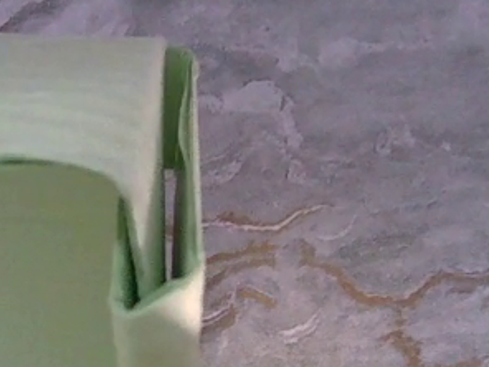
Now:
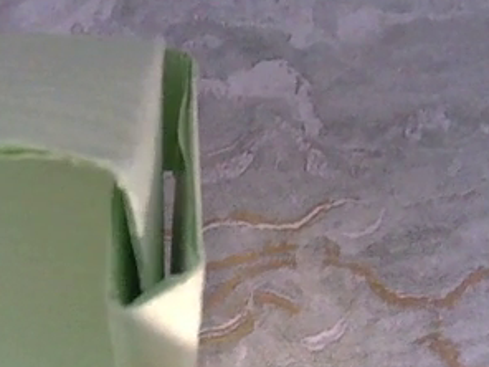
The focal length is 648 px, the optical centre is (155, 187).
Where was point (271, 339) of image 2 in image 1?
[250, 331]
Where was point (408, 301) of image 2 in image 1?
[375, 300]
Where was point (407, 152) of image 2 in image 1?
[377, 165]
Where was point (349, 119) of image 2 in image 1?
[326, 134]
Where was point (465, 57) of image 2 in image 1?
[429, 82]
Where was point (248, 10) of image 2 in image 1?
[242, 37]
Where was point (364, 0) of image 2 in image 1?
[343, 31]
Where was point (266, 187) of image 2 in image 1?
[252, 192]
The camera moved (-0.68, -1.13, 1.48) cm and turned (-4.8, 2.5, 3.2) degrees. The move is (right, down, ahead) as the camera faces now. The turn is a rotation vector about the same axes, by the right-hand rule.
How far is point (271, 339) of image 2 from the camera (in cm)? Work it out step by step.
Same point in image 1: (250, 331)
Lens distortion: small
Without the rotation = (250, 331) rotated by (4.8, -2.5, -3.2) degrees = (226, 270)
Shift in y = 270 − 339 = -69 px
Pixels from centre = 270 − 187 = 83 px
Depth = (focal length × move down − pixels from centre × move ahead) / shift = (648 × (-1.13) − 83 × 1.48) / (-69) = (-732.24 − 122.84) / (-69) = -855.08 / (-69) = 12.4 cm
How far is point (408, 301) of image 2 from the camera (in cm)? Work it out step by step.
Same point in image 1: (375, 300)
Lens distortion: small
Without the rotation = (375, 300) rotated by (4.8, -2.5, -3.2) degrees = (346, 232)
Shift in y = 232 − 301 = -69 px
Pixels from centre = 232 − 187 = 45 px
Depth = (focal length × move down − pixels from centre × move ahead) / shift = (648 × (-1.13) − 45 × 1.48) / (-69) = (-732.24 − 66.6) / (-69) = -798.84 / (-69) = 11.6 cm
